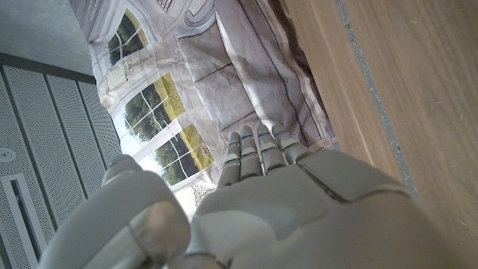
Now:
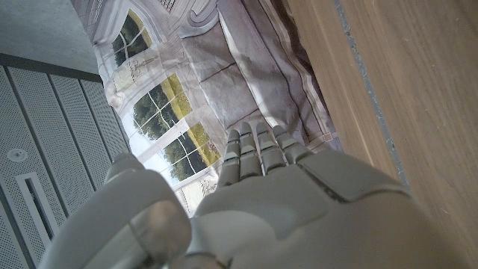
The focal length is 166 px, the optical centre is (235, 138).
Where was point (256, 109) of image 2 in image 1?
[252, 111]
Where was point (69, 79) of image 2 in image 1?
[67, 81]
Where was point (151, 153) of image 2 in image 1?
[142, 155]
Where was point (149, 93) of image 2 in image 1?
[141, 92]
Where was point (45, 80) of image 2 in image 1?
[41, 80]
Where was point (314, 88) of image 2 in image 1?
[312, 91]
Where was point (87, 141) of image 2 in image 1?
[81, 143]
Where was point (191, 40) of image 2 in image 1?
[187, 40]
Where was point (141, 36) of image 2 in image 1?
[137, 35]
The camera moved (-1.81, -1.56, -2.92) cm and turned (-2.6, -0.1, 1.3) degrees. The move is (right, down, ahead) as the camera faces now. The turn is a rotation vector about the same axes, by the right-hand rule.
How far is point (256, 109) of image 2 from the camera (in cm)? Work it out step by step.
In image 1: (252, 111)
Lens distortion: small
Corrected for the turn = (252, 111) rotated by (2.6, 0.1, -1.3) degrees = (252, 103)
Parallax in y = 103 − 109 = -6 px, too small to triangulate
Depth by eye ≈ 61.4 cm
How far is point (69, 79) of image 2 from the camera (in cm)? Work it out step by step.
In image 1: (67, 81)
Lens distortion: small
Corrected for the turn = (67, 81) rotated by (2.6, 0.1, -1.3) degrees = (63, 76)
Parallax in x = 63 − 69 = -6 px, too small to triangulate
Depth by eye ≈ 131.0 cm
